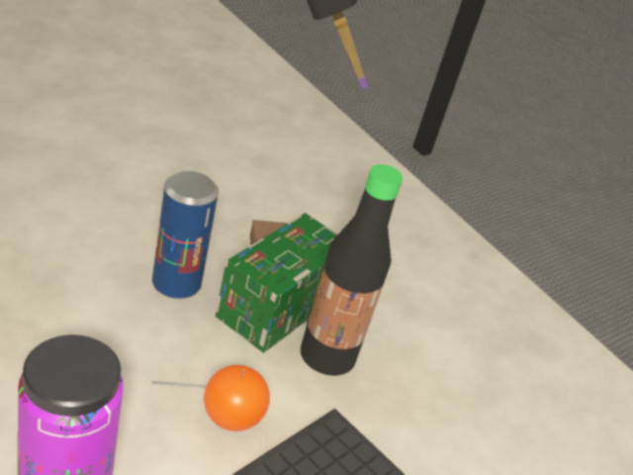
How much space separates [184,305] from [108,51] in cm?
52.7

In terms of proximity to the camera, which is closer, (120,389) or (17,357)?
(120,389)

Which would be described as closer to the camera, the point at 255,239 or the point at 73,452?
the point at 73,452

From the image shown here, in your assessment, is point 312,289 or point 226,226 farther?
point 226,226

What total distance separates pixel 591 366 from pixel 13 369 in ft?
2.009

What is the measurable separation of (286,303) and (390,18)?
2588 millimetres

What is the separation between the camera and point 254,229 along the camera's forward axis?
1.011 m

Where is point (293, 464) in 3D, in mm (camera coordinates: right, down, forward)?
(-21, 200, 784)

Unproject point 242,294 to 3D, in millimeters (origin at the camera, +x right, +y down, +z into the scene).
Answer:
(-73, 56, 882)

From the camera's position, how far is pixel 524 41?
11.146ft

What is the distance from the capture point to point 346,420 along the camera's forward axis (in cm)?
83.9

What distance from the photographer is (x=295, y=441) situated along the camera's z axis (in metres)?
0.806

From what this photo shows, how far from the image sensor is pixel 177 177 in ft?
2.861

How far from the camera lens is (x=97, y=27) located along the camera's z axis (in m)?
1.345

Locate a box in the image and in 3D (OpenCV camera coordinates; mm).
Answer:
(274, 282), at (-41, 44, 866)

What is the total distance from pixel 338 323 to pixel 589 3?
3412 millimetres

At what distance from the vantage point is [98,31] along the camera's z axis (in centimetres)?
133.6

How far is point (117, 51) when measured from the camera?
1.301 meters

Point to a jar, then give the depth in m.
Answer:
(68, 408), 0.624 m
